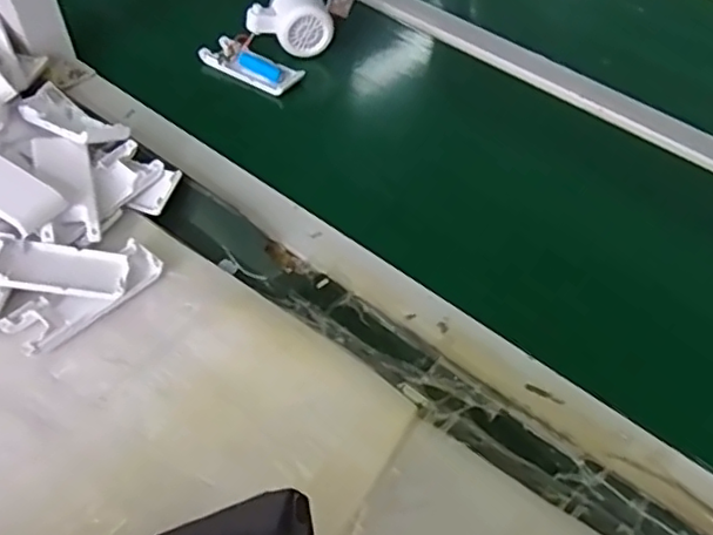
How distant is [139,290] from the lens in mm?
499

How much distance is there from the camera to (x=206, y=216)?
55.1 cm

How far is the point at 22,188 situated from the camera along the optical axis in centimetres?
50.7

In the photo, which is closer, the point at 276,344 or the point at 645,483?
the point at 645,483

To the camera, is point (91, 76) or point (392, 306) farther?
point (91, 76)

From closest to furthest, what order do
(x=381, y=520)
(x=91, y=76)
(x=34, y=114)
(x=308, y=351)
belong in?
1. (x=381, y=520)
2. (x=308, y=351)
3. (x=34, y=114)
4. (x=91, y=76)

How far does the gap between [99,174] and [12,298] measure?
120 millimetres

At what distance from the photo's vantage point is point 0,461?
42.9 centimetres

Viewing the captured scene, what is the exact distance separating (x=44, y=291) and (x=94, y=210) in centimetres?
7.2

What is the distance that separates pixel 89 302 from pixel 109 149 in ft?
0.455

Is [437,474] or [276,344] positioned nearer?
[437,474]

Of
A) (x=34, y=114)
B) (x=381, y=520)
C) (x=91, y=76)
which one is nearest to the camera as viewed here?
(x=381, y=520)

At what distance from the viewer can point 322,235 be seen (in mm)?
553

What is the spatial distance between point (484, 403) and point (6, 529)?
0.954ft

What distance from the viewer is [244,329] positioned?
1.567 feet

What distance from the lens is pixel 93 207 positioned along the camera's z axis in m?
0.525

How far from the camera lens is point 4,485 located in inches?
16.56

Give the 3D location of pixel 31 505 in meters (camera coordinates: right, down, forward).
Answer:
(-0.184, 0.136, 0.412)

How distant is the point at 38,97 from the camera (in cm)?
60.5

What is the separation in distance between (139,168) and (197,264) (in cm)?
10.1

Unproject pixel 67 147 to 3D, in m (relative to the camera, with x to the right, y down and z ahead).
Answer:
(-0.217, -0.092, 0.543)

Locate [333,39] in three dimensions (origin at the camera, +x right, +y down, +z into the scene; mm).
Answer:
(-22, -240, 719)

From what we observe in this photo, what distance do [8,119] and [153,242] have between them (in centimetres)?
17.3
